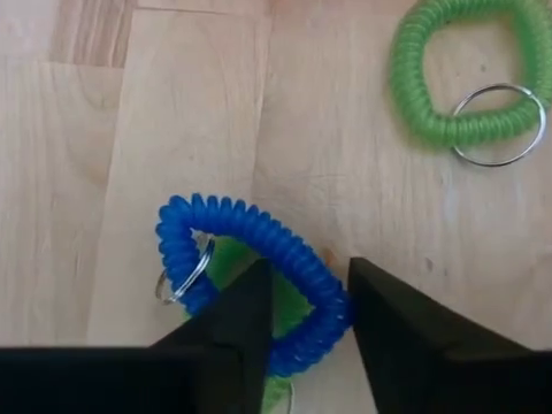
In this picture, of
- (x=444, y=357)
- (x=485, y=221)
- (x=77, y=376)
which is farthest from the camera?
(x=485, y=221)

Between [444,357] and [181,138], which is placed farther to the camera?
[181,138]

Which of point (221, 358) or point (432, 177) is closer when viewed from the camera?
point (221, 358)

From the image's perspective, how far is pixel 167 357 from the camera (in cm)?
3.6

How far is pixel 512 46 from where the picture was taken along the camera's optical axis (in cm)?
11.4

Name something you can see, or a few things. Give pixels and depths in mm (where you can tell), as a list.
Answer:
- blue keychain (298, 263): 94 mm
- green coil (273, 296)

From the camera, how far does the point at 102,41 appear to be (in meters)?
0.12

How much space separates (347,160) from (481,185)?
4.0cm

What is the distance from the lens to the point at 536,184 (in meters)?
0.11

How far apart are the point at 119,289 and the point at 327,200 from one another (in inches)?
2.73

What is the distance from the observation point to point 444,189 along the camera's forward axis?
0.364 feet

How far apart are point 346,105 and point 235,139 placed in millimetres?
36

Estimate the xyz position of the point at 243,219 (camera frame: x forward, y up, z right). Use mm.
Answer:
(96, -3, -8)

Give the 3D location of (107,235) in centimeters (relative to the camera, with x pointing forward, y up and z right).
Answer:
(11.5, -0.9, -5.3)

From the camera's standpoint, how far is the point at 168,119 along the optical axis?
117 millimetres

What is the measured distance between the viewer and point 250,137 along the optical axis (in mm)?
115

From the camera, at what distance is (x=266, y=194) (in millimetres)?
114

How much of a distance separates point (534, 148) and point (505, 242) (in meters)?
0.03
